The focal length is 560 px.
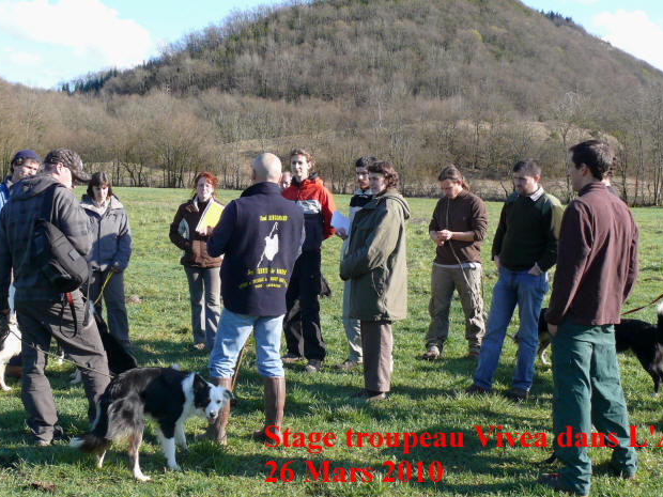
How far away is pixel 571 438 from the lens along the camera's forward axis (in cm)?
407

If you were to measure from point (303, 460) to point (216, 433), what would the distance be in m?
0.76

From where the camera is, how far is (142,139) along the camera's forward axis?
2383 inches

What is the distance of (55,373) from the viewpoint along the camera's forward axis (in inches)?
251

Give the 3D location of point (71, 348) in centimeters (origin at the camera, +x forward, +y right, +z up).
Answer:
(444, -211, -82)

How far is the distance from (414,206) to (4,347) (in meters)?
31.5

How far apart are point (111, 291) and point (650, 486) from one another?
19.1ft

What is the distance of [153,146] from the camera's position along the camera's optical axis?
59958 mm

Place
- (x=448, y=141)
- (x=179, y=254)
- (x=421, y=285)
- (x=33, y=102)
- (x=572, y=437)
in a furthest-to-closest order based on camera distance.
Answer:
(x=448, y=141), (x=33, y=102), (x=179, y=254), (x=421, y=285), (x=572, y=437)

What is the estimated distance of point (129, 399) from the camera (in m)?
4.15

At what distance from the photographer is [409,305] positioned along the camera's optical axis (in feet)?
36.8

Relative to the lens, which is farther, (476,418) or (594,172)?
(476,418)

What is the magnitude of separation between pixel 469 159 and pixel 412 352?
68219mm

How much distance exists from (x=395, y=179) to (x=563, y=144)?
60848mm

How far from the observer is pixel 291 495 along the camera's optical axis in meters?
4.00

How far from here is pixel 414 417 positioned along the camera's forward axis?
5550 millimetres

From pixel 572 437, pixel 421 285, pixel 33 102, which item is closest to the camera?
pixel 572 437

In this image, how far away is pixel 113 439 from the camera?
4.07 meters

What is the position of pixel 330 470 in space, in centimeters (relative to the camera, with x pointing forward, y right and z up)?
(441, -1, -174)

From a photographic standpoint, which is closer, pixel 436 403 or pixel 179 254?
pixel 436 403

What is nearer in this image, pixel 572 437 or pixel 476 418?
pixel 572 437

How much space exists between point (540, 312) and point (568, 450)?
8.75ft

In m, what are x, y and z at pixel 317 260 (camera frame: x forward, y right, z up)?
(6.93, -0.18, -0.14)
